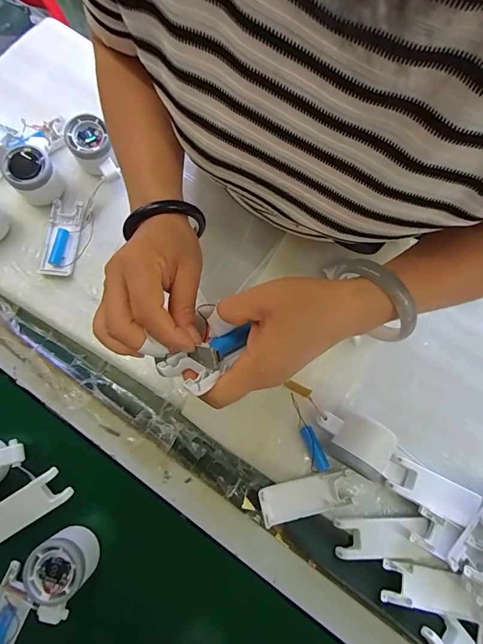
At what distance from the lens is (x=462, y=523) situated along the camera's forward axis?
397 mm

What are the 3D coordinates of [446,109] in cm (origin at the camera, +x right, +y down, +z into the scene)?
(10.3, -10.7, 18.5)

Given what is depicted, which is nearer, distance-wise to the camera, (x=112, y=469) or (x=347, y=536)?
(x=347, y=536)

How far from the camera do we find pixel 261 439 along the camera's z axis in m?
0.44

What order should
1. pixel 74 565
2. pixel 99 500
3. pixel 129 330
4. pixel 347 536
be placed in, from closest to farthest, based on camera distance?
pixel 129 330, pixel 74 565, pixel 347 536, pixel 99 500

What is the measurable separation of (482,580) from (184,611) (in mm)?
346

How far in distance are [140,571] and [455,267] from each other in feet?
1.78

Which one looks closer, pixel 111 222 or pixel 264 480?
pixel 264 480

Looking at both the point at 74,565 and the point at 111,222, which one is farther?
the point at 111,222

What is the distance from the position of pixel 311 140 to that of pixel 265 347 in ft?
0.46

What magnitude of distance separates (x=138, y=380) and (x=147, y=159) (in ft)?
0.82

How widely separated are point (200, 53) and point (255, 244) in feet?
0.90

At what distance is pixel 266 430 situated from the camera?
43.8 cm

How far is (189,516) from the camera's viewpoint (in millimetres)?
421

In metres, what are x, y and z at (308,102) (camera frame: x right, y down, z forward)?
(0.041, -0.133, 0.224)

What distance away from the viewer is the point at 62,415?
44.4 centimetres

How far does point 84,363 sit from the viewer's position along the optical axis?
457mm

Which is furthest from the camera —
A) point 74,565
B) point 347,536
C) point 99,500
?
point 99,500

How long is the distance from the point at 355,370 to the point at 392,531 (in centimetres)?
17.8

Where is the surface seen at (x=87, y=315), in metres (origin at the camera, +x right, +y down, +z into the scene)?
(-0.196, -0.009, 0.470)

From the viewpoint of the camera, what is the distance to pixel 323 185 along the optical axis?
0.27 m

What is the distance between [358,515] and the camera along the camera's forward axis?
1.353 feet

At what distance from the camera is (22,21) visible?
1.897ft
